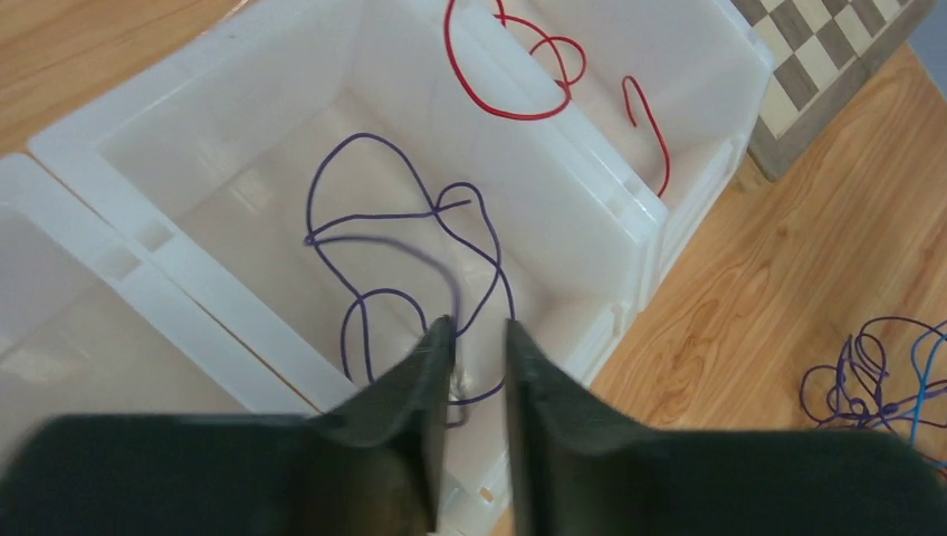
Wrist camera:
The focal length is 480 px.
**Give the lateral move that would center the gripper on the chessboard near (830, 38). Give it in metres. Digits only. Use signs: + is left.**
-0.244

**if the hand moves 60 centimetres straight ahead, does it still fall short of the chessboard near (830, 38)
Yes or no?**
No

